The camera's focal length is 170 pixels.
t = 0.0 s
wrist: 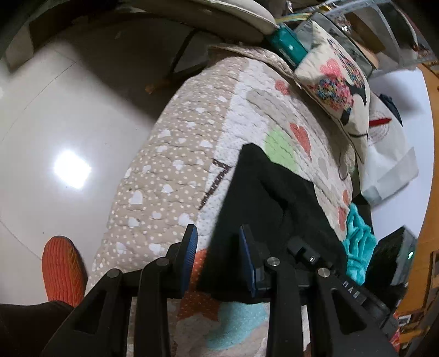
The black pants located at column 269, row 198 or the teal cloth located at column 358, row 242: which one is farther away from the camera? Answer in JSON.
{"answer": "teal cloth"}
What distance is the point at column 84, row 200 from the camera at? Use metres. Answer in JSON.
{"answer_m": 0.360}
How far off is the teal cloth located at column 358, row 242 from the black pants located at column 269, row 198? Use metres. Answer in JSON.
{"answer_m": 0.487}
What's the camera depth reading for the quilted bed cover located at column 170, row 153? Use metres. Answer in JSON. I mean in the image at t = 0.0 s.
{"answer_m": 0.188}
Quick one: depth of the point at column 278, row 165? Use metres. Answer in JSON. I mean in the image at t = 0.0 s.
{"answer_m": 0.226}
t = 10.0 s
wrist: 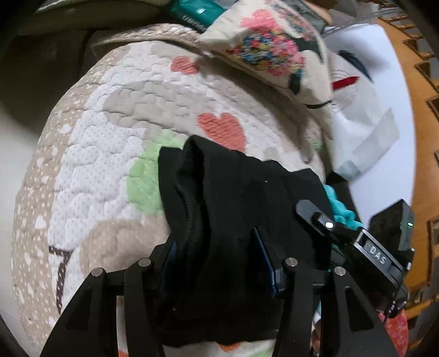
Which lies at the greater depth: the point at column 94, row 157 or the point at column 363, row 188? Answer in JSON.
{"answer": "point at column 363, row 188"}
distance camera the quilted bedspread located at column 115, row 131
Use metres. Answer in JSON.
{"answer_m": 0.136}
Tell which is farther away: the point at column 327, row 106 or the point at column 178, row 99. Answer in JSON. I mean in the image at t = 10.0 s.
{"answer": "point at column 327, row 106"}
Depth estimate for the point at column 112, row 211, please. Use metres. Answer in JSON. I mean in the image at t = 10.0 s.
{"answer_m": 0.116}
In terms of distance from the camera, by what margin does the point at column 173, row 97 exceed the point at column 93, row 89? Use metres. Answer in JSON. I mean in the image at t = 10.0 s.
{"answer_m": 0.058}
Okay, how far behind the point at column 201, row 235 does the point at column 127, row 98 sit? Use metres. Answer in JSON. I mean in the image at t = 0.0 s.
{"answer_m": 0.304}
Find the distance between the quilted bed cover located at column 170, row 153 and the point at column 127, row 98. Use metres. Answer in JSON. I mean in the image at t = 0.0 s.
{"answer_m": 0.466}
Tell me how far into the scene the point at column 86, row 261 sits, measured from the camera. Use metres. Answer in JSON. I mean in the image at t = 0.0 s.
{"answer_m": 0.324}
